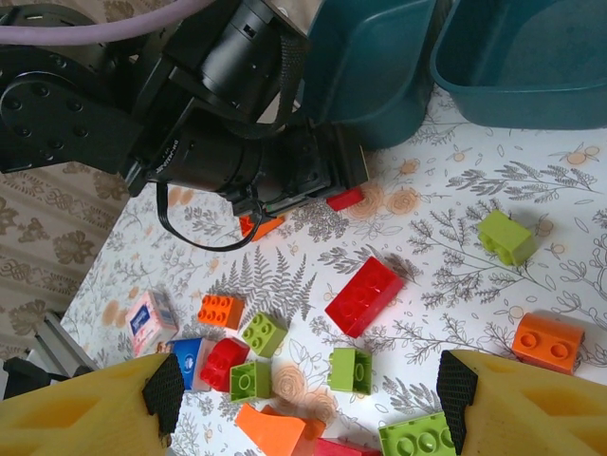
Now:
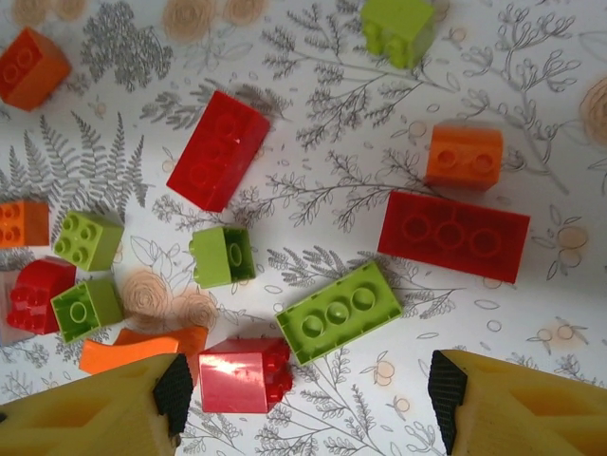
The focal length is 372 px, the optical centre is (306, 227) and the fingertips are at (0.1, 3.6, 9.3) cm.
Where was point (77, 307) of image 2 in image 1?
[244, 378]
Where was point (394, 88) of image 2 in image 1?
[501, 278]
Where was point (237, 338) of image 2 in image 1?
[345, 440]
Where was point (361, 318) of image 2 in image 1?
[446, 454]
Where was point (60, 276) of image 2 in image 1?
[238, 353]
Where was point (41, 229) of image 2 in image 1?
[235, 318]
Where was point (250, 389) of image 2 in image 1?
out of view
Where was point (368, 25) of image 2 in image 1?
[481, 234]
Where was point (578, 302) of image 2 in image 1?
out of view
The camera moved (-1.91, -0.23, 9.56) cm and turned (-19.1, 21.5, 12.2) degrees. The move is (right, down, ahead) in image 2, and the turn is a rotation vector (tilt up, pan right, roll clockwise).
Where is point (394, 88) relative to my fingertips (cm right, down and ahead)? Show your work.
Match in image 1: (501, 278)
Lens distortion: small
Corrected for the turn = (501, 278) rotated by (19.1, -21.5, -12.2) degrees = (341, 129)
Shift in x = 341 − 394 = -53 px
Pixels from centre = 341 − 306 = 35 px
Depth = (focal length × move right − pixels from centre × move ahead) ÷ shift = (372 × (-1.91) − 35 × 9.56) ÷ (-53) = (-710.52 − 334.6) ÷ (-53) = -1045.12 ÷ (-53) = 19.7 cm
Right of the camera = (x − centre x) × depth ÷ focal length = (394 − 306) × 19.7 ÷ 372 = 4.7 cm
Down from the camera = (y − centre y) × depth ÷ focal length = (88 − 227) × 19.7 ÷ 372 = -7.4 cm
From the fingertips = (right, down, depth) − fingertips = (4.7, -7.4, 19.7) − (0.1, 3.6, 9.3) = (4.6, -11.0, 10.4) cm
Between the fingers? no
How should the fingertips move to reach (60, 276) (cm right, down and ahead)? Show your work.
Match in image 1: (238, 353)
Lens distortion: too large to triangulate
Depth by eye ≈ 25.5 cm
Right of the camera ≈ -17.1 cm
Down from the camera ≈ 3.4 cm
From the fingertips = (right, down, depth) − fingertips = (-17.1, 3.4, 25.5) − (0.1, 3.6, 9.3) = (-17.2, -0.2, 16.2) cm
Between the fingers? no
